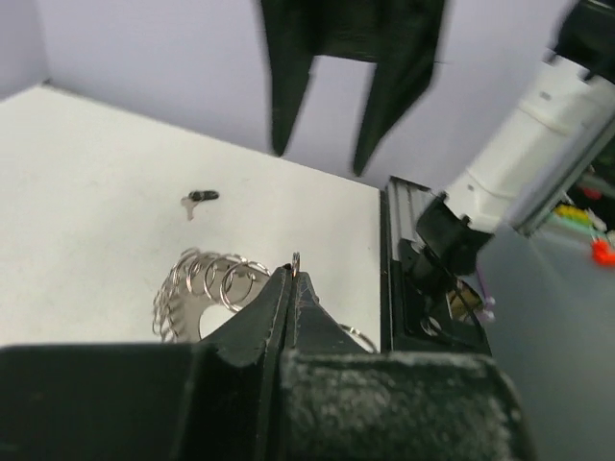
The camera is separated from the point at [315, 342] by 3.1 inches.
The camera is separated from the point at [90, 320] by 15.9 inches.
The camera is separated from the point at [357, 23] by 8.3 inches.
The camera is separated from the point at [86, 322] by 15.8 inches.
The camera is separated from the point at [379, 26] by 8.1 inches.
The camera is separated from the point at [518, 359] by 20.6 inches.
